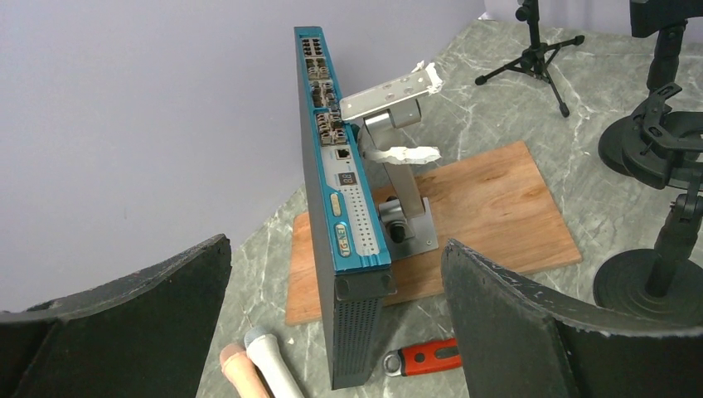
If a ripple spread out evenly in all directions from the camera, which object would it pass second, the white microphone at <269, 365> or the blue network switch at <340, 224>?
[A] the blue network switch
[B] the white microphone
[B]
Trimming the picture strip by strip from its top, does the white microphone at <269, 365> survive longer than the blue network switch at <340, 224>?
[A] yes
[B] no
[A]
